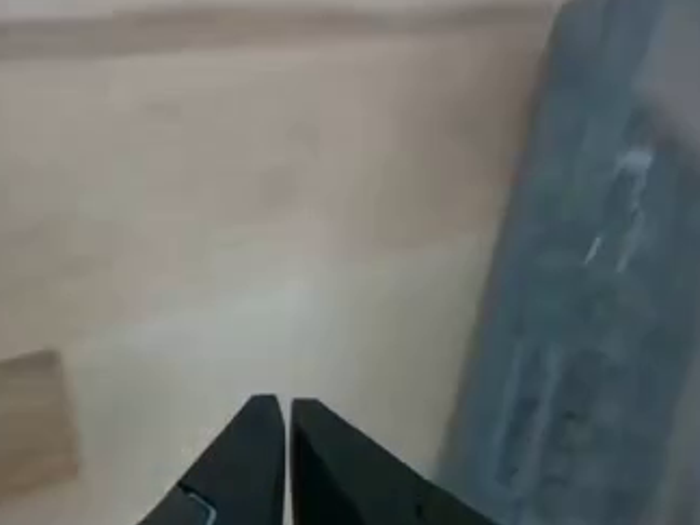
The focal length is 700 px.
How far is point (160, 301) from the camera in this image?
120 millimetres

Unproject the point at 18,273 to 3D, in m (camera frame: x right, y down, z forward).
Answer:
(-0.052, 0.002, 0.103)

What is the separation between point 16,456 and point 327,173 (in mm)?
80

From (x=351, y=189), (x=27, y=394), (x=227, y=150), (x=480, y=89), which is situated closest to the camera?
(x=27, y=394)

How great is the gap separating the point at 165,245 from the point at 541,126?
0.111m

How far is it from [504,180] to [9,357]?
0.126 meters

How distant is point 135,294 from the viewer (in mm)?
117

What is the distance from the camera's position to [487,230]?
180 millimetres

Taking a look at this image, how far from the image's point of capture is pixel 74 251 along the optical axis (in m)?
0.110

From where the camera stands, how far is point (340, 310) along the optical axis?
14.9 centimetres

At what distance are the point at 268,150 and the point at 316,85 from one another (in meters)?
0.018

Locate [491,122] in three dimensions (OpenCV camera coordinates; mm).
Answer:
(33, -33, 179)

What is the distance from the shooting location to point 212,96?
0.415 feet

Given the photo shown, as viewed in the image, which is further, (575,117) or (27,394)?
(575,117)

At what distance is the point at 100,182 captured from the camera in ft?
0.368

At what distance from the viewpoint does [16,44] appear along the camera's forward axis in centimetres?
10.2

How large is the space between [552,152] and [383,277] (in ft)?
0.202

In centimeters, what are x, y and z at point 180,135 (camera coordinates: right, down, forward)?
(-3.0, -2.3, 12.2)

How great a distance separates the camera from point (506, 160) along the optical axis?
7.24 inches

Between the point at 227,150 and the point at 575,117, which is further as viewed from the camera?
the point at 575,117

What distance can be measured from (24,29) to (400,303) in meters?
0.096

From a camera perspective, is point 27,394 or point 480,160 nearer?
point 27,394

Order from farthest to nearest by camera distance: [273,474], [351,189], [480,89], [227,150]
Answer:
[480,89]
[351,189]
[227,150]
[273,474]
